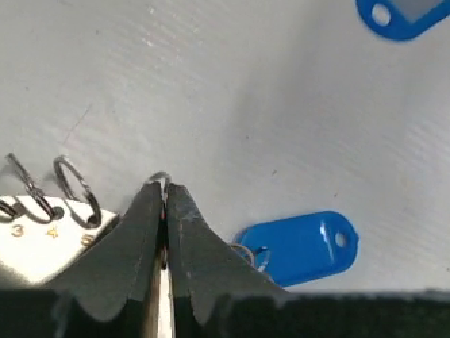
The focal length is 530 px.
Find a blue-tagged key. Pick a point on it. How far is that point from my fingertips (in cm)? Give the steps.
Where the fingertips would meet: pixel (163, 196), depth ≈ 14.9 cm
Blue-tagged key: pixel (306, 248), depth ≈ 18.2 cm
Ahead = object depth − fingertip depth = 18.2 − 14.9 = 3.3 cm
Right of the fingertips ≈ 4.9 cm
Down from the fingertips ≈ 2.1 cm
Straight-line distance = √(ahead² + right² + down²) = √(3.3² + 4.9² + 2.1²) = 6.3 cm
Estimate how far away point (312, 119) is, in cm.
20.2
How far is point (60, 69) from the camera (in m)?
0.175
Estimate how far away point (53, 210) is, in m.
0.160
